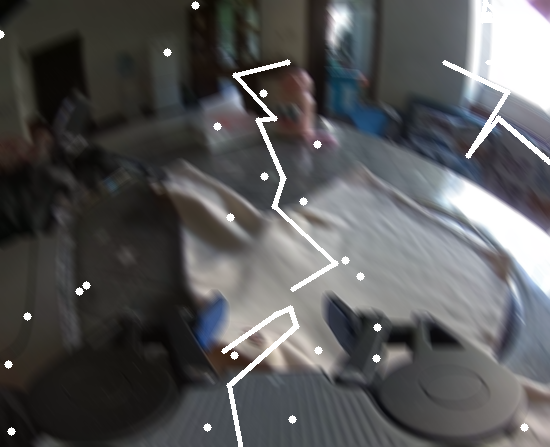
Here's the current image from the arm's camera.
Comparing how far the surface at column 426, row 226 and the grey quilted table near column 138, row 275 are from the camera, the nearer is the grey quilted table near column 138, row 275.
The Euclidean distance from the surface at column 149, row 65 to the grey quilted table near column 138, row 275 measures 465.1cm.
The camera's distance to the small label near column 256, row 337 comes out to 16.6cm.
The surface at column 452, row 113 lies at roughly 129.0cm from the camera.
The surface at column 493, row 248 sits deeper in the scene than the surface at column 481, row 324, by 8.6cm.
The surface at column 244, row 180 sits 38.5cm from the camera.
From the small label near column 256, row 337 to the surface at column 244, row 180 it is 27.2cm.
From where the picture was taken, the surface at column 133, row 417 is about 3.8cm away.
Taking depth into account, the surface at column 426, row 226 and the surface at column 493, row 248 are 12.1cm apart.
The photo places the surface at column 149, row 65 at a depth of 320.6cm.
